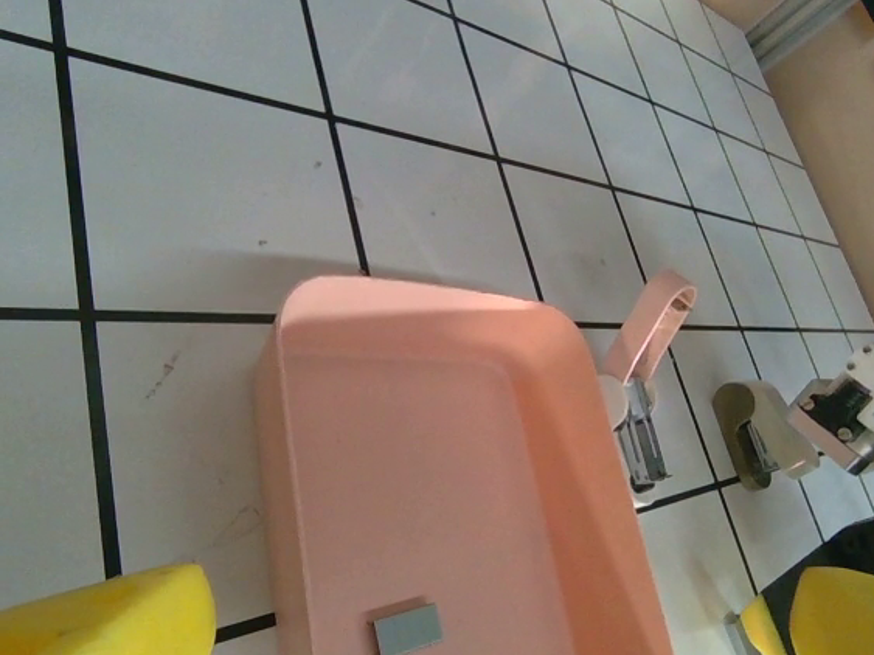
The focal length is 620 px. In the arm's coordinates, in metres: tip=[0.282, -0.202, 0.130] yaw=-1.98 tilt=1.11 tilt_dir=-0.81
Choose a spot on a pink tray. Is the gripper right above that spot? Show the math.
Pink tray: pixel (443, 469)
Spot straight below the gripper: (293, 640)
Gap right in the picture ≈ 0.062 m
Gap up in the picture ≈ 0.068 m
Picture right, in the arm's axes = (cos(yaw), sin(yaw)) = (cos(-1.98), sin(-1.98)) = (-0.398, -0.917)
Picture up, in the arm's axes = (-sin(yaw), cos(yaw)) = (0.917, -0.398)
Move = gap right × picture right + gap up × picture up = 0.062 × (-0.398, -0.917) + 0.068 × (0.917, -0.398) = (0.038, -0.084) m
New position = tip + move = (0.282, -0.202) + (0.038, -0.084) = (0.320, -0.286) m
Length of the move = √(0.038² + (-0.084)²) = 0.092 m
Lined up (within 0.02 m)? 0.092 ≥ 0.02, so no
